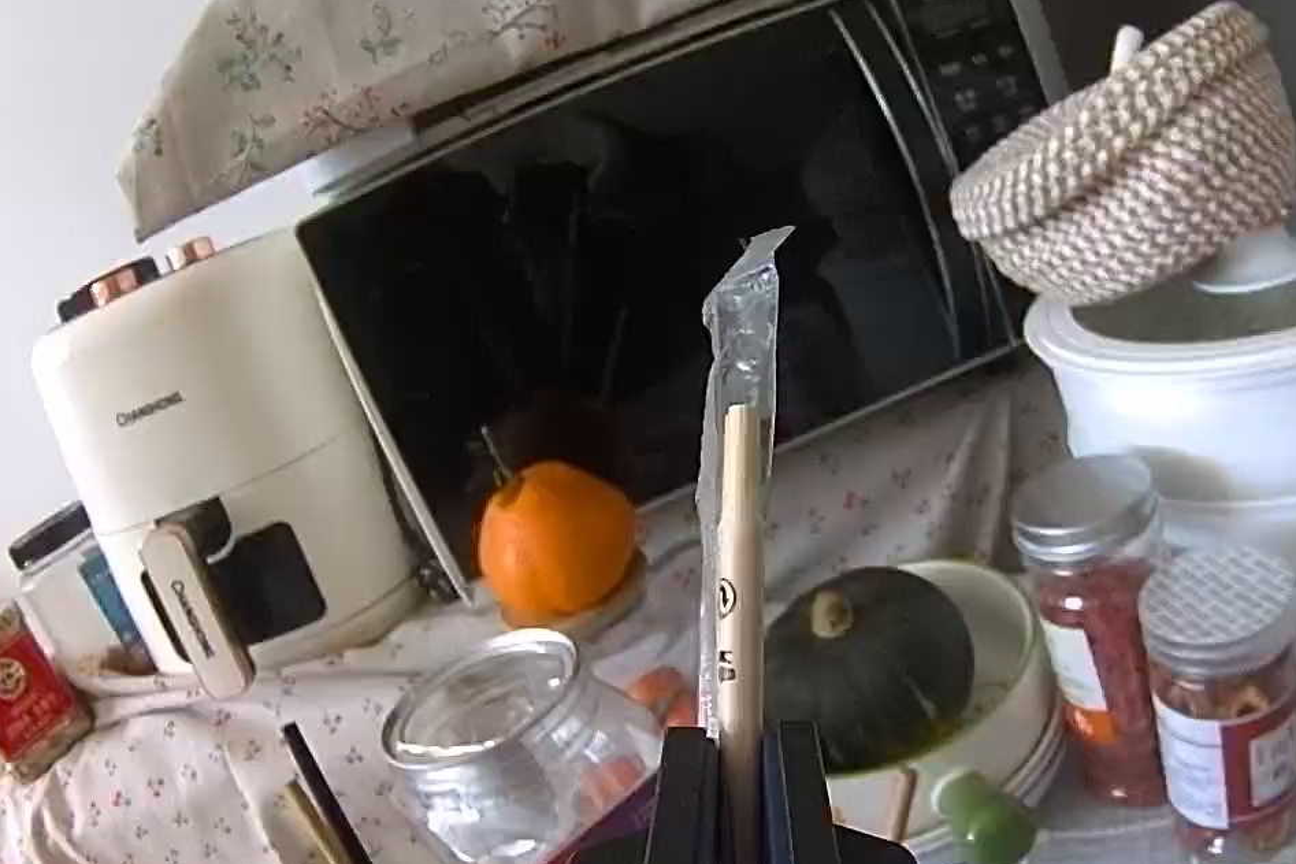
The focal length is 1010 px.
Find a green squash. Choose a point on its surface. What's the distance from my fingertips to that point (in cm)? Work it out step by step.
Where the fingertips would meet: pixel (747, 757), depth ≈ 12.9 cm
Green squash: pixel (866, 655), depth ≈ 41.8 cm
Ahead = object depth - fingertip depth = 41.8 - 12.9 = 28.9 cm
Right of the fingertips ≈ 5.2 cm
Down from the fingertips ≈ 3.7 cm
Straight-line distance = sqrt(ahead^2 + right^2 + down^2) = sqrt(28.9^2 + 5.2^2 + 3.7^2) = 29.6 cm
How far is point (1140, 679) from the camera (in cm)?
37.6
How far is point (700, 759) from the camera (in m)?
0.116
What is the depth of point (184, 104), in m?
0.451
